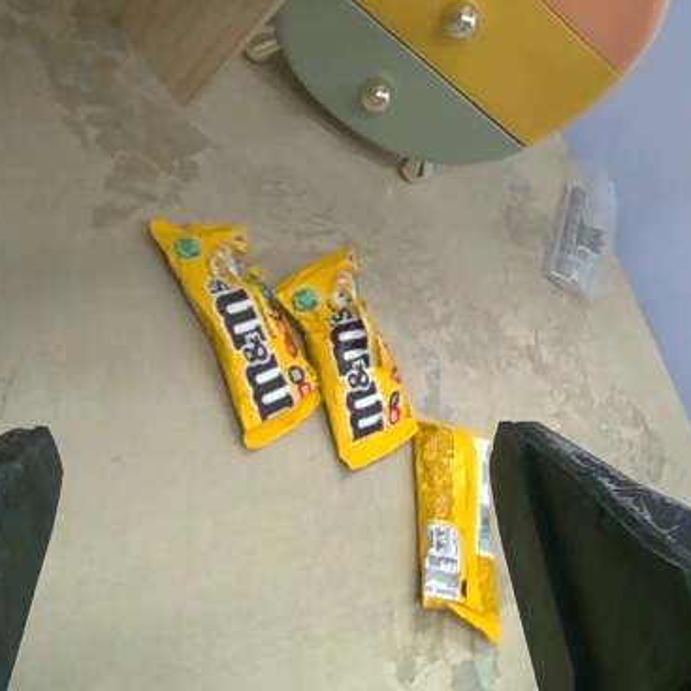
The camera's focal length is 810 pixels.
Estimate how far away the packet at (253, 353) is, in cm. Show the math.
Physical span ≈ 12.3 cm
Edges: (198, 226), (288, 431)
Span in the image = √((288 − 198)² + (431 − 226)²) = 224 px
Depth = focal length × physical span ÷ span in the image = 810 × 12.3 ÷ 224 = 44.5 cm
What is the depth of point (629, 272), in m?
0.836
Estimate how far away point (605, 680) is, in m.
0.097
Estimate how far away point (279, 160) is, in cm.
54.5
